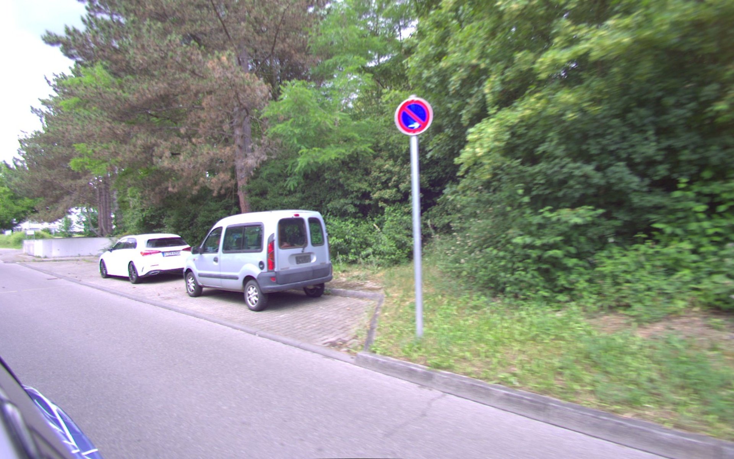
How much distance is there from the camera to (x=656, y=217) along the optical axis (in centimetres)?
430

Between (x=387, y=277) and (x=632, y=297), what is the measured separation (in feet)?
17.9

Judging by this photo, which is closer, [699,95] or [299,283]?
[699,95]

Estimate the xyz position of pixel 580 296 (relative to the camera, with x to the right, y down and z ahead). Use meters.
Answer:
(2.65, 0.80, 4.62)

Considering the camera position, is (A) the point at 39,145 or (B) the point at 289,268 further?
(A) the point at 39,145

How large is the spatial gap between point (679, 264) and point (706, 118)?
1494 mm

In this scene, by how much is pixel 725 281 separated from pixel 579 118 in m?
2.09

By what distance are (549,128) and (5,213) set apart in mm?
71606

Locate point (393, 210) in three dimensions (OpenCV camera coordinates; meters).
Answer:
(0.84, -0.45, 10.07)

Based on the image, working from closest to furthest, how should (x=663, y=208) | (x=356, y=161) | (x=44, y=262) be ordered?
(x=663, y=208) → (x=356, y=161) → (x=44, y=262)

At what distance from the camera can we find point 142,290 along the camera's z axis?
10287 mm

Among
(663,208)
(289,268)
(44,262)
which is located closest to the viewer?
(663,208)

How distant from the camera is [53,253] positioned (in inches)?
927

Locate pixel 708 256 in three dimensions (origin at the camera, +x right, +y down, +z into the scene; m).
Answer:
(3.52, 0.27, 3.86)

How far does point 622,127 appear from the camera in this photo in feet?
13.6

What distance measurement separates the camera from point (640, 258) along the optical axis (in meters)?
4.16

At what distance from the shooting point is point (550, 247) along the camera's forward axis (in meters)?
5.02

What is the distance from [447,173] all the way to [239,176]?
29.8 feet

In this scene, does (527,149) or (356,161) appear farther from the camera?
(356,161)

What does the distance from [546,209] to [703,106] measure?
5.93 feet

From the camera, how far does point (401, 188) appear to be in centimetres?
1082

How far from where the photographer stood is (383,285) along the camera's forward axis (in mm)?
8452

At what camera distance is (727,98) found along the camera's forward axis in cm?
378
